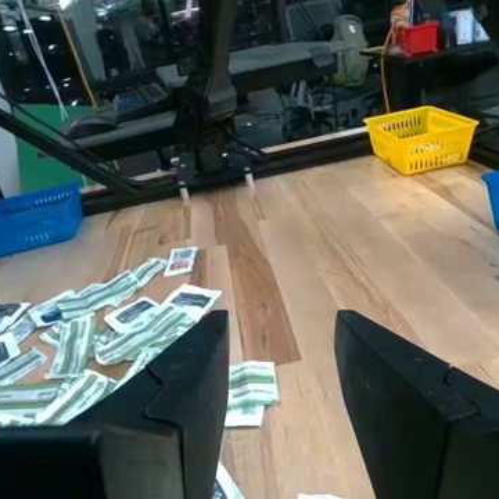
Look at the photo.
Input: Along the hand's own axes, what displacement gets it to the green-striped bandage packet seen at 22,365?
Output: 205 mm to the left, 176 mm down and 236 mm forward, relative to the hand.
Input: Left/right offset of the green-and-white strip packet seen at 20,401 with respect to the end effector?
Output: Roughly 186 mm to the left for the green-and-white strip packet seen at 20,401.
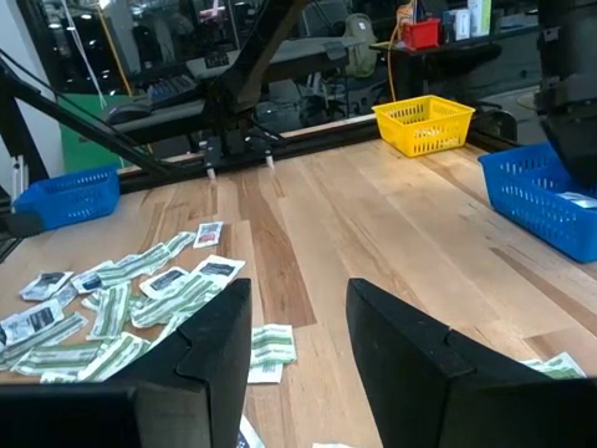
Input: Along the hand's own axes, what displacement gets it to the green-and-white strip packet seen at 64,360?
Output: 186 mm to the left, 177 mm down and 190 mm forward, relative to the hand.
